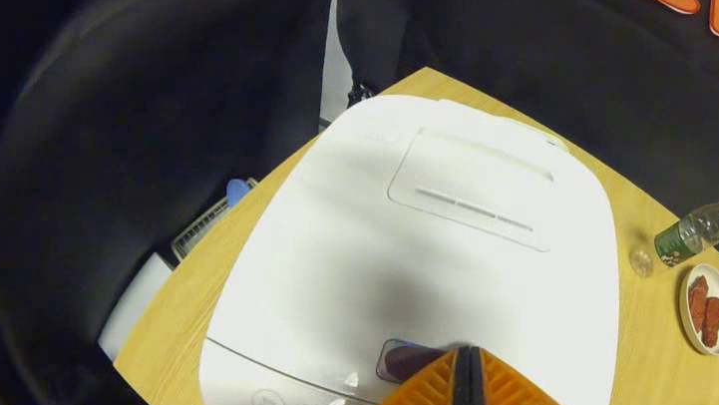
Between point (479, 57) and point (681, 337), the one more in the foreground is point (681, 337).
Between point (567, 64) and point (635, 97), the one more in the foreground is point (635, 97).
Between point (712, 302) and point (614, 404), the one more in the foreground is point (614, 404).
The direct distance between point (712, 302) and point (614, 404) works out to 32.6 centimetres.
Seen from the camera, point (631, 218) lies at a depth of 41.0 centimetres.
